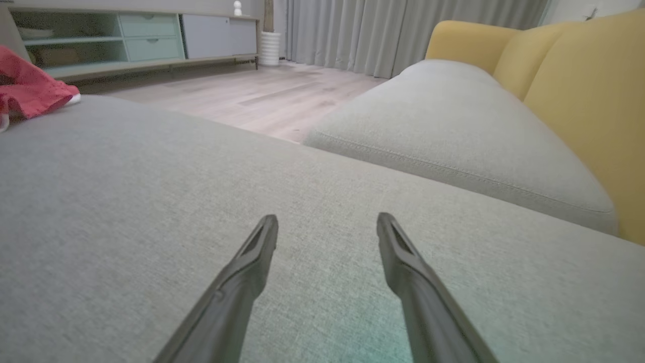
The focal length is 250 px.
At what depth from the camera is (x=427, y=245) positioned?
0.169 metres

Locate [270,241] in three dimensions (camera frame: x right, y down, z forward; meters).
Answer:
(-0.020, 0.015, 0.096)

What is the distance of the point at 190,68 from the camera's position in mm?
2576

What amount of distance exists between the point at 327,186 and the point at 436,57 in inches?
107.33

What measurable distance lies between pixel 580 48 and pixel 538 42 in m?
0.601

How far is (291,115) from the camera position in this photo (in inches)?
63.94

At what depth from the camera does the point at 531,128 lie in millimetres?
554

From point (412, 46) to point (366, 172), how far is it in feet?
11.797

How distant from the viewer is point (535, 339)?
0.395 ft

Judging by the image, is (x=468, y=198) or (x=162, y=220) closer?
(x=162, y=220)

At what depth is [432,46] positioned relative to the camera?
2.292 metres

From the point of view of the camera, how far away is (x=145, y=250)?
0.139m

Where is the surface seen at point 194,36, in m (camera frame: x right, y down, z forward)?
(-1.091, -1.416, 2.071)

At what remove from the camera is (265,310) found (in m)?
0.118

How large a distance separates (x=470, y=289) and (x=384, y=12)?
149.50 inches

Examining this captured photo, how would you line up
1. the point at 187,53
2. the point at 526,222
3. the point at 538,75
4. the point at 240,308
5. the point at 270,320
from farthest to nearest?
the point at 187,53
the point at 538,75
the point at 526,222
the point at 270,320
the point at 240,308

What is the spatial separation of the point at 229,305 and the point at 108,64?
2.399 metres

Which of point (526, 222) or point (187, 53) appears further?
point (187, 53)

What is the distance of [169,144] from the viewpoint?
0.849 ft

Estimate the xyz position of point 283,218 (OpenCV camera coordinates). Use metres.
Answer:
(-0.027, 0.011, 0.174)

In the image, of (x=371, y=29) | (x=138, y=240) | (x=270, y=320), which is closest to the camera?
(x=270, y=320)

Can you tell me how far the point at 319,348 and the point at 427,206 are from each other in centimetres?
15.2

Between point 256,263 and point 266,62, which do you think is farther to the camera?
point 266,62
